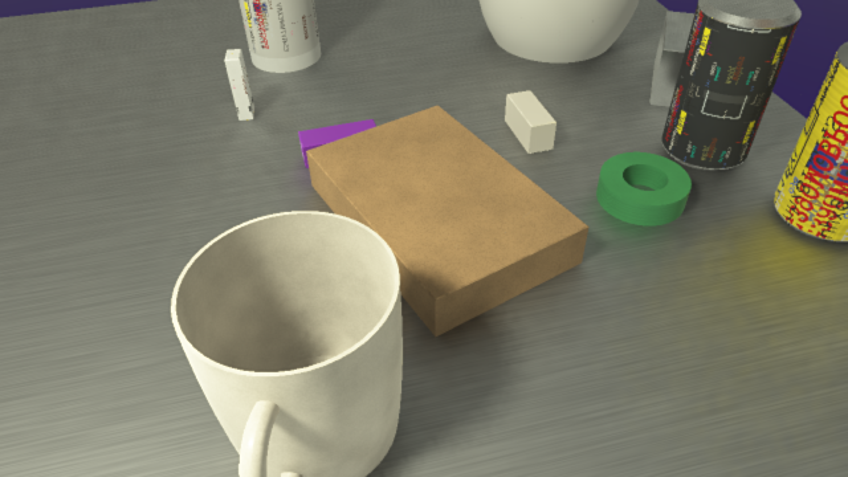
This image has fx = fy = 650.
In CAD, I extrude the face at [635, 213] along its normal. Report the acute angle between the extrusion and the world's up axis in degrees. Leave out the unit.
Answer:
90
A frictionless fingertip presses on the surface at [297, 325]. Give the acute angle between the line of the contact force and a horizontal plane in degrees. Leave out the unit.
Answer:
5
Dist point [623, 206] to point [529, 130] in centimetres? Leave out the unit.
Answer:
10
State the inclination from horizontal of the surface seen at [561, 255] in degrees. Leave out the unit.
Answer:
90
